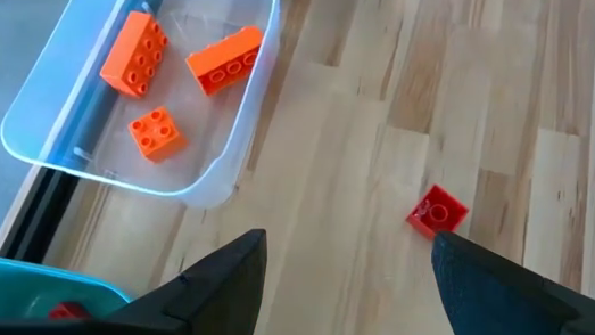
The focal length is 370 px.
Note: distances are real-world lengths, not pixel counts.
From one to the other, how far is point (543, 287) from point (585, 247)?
265mm

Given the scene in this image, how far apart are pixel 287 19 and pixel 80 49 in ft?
0.57

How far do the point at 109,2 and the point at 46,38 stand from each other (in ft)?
4.78

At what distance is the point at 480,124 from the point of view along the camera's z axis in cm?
30.4

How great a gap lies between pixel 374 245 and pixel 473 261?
203 millimetres

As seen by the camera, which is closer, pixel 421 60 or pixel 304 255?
pixel 304 255

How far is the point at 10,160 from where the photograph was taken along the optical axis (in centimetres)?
130.1

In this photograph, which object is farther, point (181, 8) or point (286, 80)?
point (181, 8)

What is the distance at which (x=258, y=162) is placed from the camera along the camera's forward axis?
1.014 feet

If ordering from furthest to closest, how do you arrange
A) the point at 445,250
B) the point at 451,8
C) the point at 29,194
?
the point at 451,8 → the point at 29,194 → the point at 445,250

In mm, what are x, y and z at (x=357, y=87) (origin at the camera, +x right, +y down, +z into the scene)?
(53, -70, 325)

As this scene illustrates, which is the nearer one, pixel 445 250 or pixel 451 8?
pixel 445 250

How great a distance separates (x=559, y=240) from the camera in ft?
0.88

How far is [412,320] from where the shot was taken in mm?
258

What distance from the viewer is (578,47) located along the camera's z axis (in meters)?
0.32

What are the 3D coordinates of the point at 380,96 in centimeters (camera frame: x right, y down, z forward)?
(7.3, -6.2, 32.0)

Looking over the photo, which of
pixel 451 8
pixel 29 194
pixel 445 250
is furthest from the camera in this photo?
pixel 451 8

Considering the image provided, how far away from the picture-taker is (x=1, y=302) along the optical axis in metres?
0.27

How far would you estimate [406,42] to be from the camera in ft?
1.10

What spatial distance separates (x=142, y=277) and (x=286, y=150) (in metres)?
0.15

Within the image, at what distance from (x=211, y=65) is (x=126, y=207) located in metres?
0.13

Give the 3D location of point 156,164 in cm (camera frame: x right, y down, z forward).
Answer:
(-11.6, -0.2, 31.4)

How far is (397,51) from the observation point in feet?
1.09
